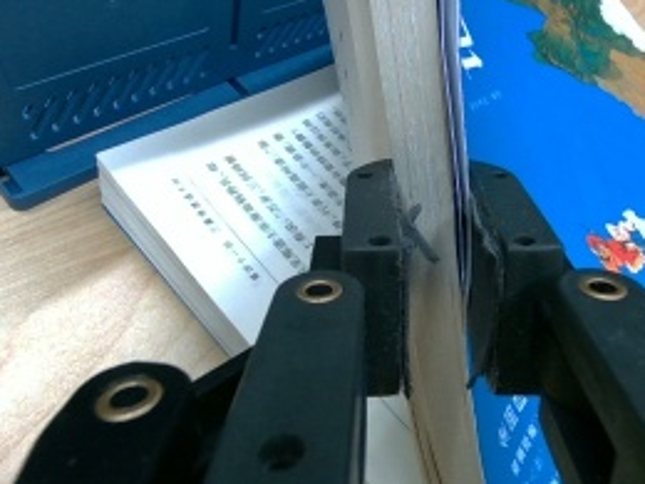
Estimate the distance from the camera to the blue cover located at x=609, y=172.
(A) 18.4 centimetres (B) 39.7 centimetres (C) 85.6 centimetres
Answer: A
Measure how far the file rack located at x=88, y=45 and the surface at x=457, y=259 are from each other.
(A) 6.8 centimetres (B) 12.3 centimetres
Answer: B
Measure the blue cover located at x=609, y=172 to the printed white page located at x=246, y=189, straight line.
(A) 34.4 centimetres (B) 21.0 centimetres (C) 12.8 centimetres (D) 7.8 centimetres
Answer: C
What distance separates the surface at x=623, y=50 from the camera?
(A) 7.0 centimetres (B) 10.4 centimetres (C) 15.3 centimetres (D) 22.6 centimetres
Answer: D
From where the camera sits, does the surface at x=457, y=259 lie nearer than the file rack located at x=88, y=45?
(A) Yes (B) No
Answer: A
